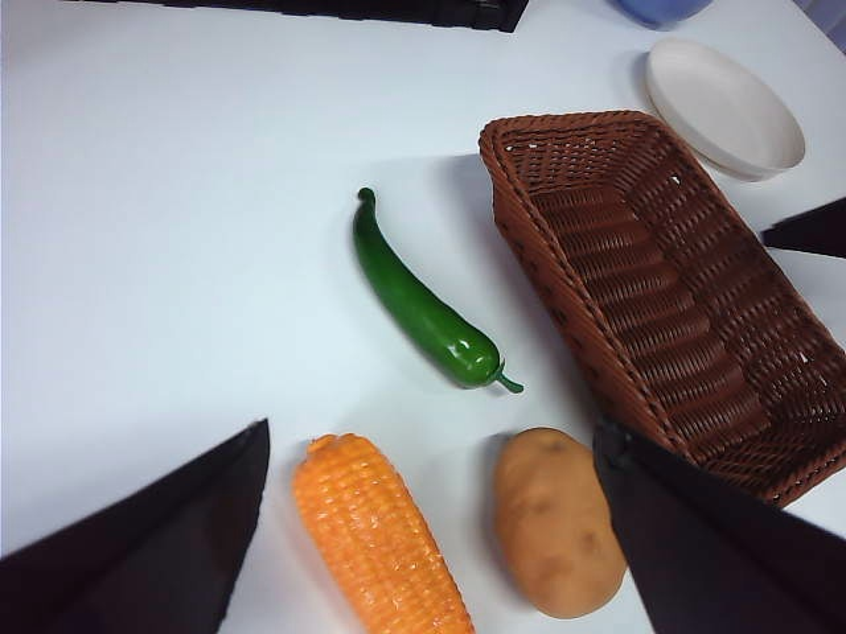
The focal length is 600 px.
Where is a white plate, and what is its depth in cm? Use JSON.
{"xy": [723, 107], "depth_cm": 69.8}
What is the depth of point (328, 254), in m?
0.40
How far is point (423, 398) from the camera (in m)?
0.36
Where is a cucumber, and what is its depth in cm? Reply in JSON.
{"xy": [417, 301], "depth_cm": 36.0}
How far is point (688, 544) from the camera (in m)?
0.09
